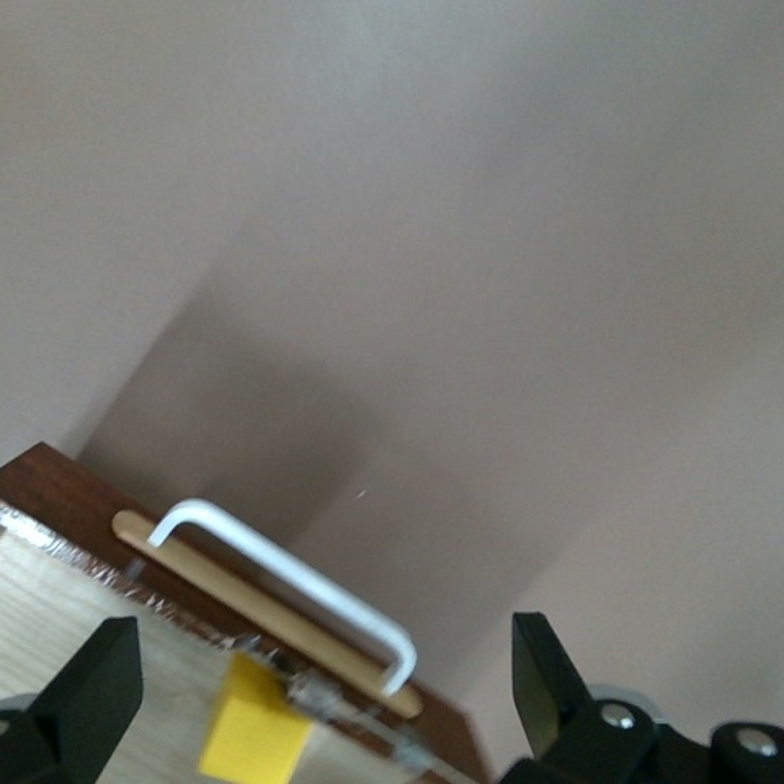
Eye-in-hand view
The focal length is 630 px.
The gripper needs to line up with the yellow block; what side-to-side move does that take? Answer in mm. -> 45 millimetres to the left
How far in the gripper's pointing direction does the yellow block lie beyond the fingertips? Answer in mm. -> 147 millimetres
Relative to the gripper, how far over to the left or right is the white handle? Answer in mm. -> 72 millimetres to the left
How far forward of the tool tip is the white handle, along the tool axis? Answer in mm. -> 166 millimetres
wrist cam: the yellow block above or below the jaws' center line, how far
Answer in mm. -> 135 millimetres down
